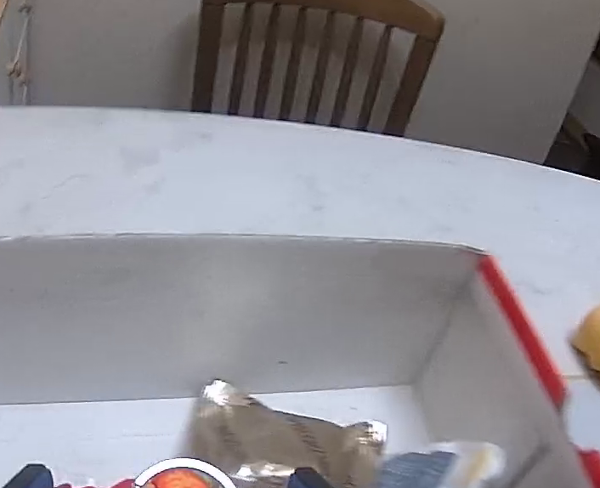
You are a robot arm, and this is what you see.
Q: which is nearer, the spot at (512, 9) or the spot at (485, 262)
A: The spot at (485, 262)
Q: From the camera's point of view, which is nearer: the spot at (451, 100) or the spot at (226, 432)?
A: The spot at (226, 432)
Q: Along the viewing direction, how far away is the spot at (32, 352)?
A: About 27.7 cm
Q: The spot at (325, 253) is how far from the camera?
A: About 29.5 cm
